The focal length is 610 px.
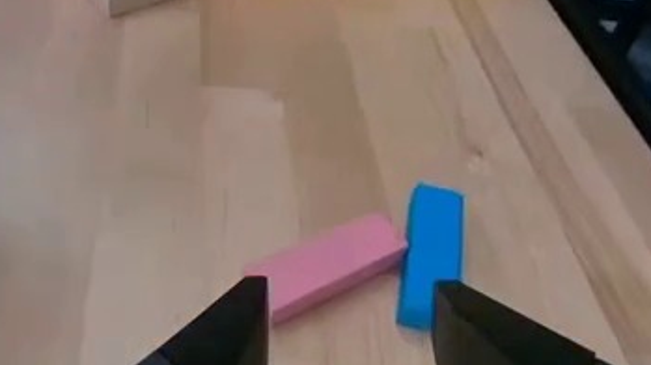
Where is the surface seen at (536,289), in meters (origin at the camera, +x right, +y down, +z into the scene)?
(0.100, 0.051, 0.294)

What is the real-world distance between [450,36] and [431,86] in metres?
0.07

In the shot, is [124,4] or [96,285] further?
[124,4]

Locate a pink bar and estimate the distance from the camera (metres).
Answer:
(327,265), 0.260 metres

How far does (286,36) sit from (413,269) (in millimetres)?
197

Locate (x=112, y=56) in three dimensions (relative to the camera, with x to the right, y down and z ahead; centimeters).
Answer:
(-12.5, -7.4, 34.7)

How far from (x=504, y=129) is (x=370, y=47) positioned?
10.2cm

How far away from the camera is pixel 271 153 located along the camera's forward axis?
31.9 cm

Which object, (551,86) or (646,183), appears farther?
(551,86)

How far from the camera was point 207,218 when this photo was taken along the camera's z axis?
0.923ft

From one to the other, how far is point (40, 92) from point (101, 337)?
0.15 metres

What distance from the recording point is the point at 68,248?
0.26 m

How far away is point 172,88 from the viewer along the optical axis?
0.34 m

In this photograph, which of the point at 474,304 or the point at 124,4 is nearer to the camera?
the point at 474,304

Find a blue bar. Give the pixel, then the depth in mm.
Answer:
(428,250), 277 mm

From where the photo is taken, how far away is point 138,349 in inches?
9.08

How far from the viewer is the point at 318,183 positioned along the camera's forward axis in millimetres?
312

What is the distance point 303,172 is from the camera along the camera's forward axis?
315mm

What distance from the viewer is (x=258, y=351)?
0.285 ft
